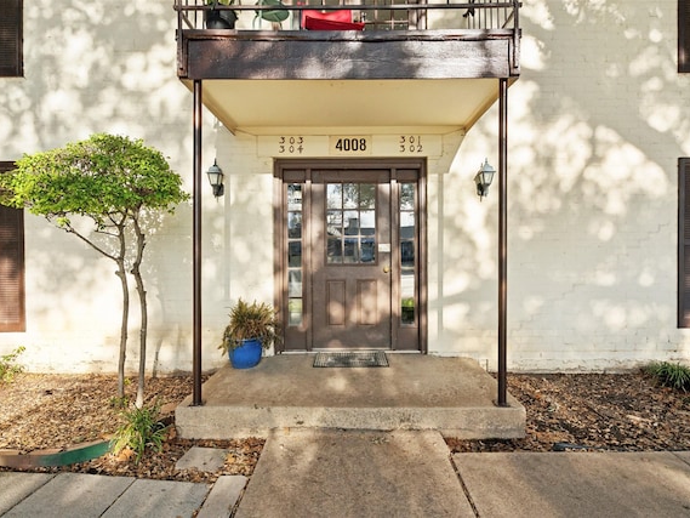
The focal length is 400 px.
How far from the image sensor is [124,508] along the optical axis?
7.54ft

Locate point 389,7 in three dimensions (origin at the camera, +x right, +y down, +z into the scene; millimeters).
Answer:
(343, -1916, 3019)

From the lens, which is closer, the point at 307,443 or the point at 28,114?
the point at 307,443

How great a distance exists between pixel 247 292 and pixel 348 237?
4.32 ft

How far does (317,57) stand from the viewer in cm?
312

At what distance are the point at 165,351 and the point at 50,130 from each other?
9.18 feet

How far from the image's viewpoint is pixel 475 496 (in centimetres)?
233

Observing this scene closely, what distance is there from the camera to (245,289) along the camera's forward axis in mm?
4486

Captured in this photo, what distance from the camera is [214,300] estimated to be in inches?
177

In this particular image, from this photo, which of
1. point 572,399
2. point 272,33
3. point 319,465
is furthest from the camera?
point 572,399

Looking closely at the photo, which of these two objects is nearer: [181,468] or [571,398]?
[181,468]

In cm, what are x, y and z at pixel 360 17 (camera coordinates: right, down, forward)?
(18, -270, 443)

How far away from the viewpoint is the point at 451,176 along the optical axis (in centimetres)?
447

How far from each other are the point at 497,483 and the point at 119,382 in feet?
10.4

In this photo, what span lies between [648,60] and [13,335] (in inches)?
305

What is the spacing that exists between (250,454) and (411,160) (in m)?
3.37

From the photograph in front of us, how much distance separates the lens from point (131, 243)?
4.47 metres

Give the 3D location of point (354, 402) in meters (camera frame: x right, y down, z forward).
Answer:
(0.08, 1.15, 3.18)

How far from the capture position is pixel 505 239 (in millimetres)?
3111

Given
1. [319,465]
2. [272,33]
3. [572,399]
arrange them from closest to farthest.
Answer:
[319,465] → [272,33] → [572,399]

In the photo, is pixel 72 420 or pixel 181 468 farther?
pixel 72 420

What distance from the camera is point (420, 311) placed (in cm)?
456

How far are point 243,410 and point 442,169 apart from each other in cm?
321
